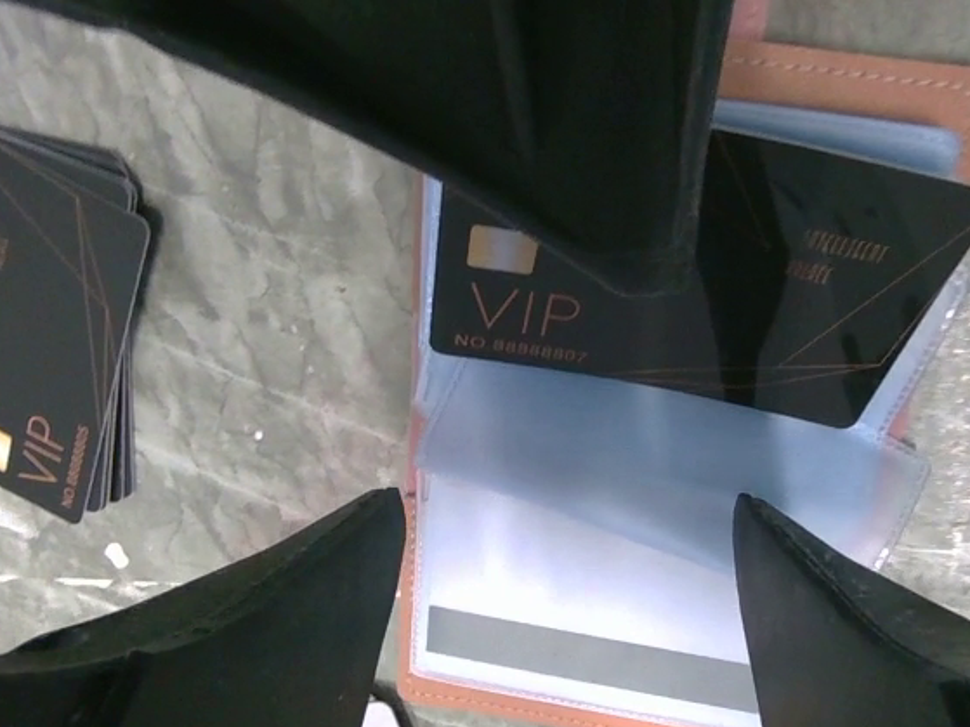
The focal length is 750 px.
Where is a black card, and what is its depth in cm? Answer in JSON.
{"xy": [835, 233], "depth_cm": 12.4}
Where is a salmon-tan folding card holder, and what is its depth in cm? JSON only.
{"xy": [835, 82], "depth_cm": 13.4}
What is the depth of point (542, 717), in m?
0.195
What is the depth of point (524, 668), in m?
0.189
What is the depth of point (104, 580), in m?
0.203
